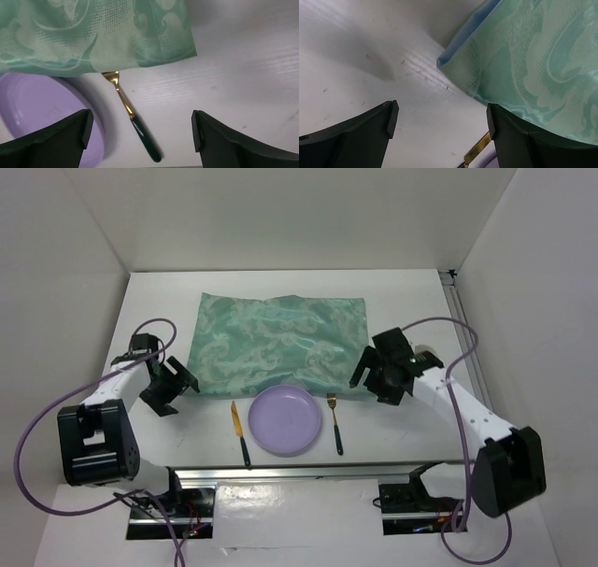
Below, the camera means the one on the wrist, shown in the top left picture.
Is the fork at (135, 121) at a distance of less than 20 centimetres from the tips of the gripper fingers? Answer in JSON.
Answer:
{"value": true}
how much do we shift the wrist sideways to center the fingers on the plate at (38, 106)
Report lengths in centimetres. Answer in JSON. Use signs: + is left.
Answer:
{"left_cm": 17.9}
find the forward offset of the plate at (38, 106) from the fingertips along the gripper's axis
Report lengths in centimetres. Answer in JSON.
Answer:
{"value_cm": 10.8}
